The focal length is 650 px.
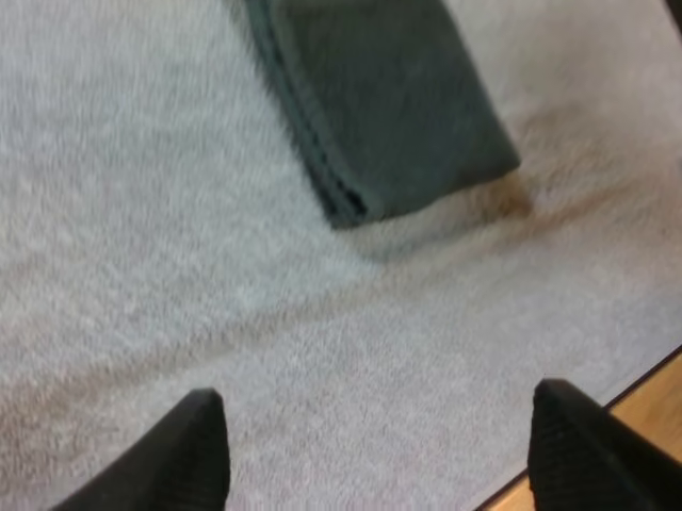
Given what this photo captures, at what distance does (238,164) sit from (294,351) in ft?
0.333

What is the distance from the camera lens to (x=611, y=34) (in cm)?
53.7

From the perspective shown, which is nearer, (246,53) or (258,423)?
(258,423)

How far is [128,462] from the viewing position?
0.079 m

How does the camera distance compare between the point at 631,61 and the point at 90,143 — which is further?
the point at 631,61

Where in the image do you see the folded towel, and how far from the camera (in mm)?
(373, 106), 377 mm

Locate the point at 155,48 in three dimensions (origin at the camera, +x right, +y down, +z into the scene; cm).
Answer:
(-10.1, -11.1, 33.2)

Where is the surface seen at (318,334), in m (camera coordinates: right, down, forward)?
(-0.019, 0.035, 0.337)

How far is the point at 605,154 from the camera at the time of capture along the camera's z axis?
0.494 meters

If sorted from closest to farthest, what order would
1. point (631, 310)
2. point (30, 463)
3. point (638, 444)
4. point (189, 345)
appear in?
point (638, 444), point (30, 463), point (189, 345), point (631, 310)

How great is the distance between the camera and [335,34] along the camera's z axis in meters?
0.364

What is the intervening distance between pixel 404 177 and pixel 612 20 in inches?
11.59

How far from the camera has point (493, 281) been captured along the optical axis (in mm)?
406

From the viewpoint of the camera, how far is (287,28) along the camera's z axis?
0.337m

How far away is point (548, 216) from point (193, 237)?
0.248 meters

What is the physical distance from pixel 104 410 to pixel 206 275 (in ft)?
0.250

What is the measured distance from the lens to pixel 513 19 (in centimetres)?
47.8

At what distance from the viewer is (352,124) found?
36.4 cm
